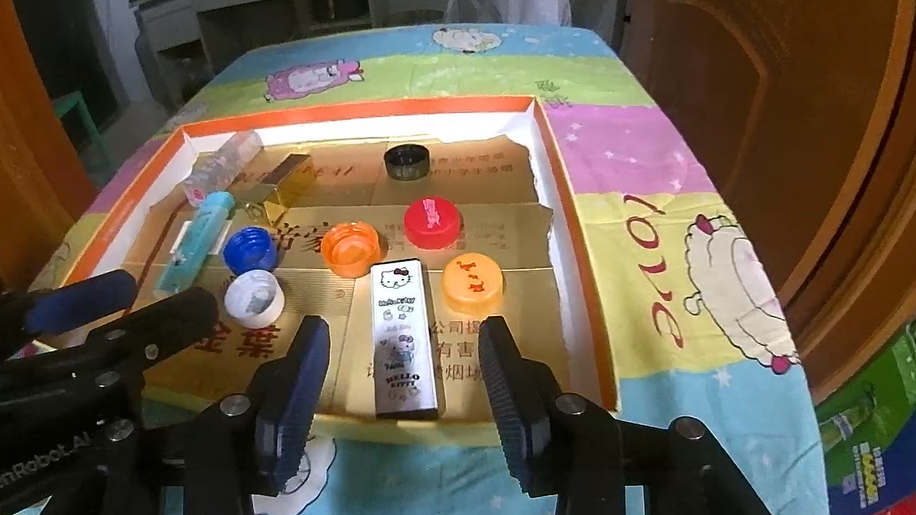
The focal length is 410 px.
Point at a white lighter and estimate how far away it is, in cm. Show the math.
Location: (403, 343)
Edges: (373, 342), (433, 337)
Apparent span = sqrt((433 - 373)^2 + (342 - 337)^2) = 60 px
True span: about 2.6 cm
Depth = focal length * true span / apparent span = 410 * 2.6 / 60 = 17.8 cm
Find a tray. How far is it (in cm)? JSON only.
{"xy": [573, 243], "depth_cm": 18.9}
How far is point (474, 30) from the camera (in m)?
0.512
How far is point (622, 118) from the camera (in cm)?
31.4
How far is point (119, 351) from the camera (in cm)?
9.0
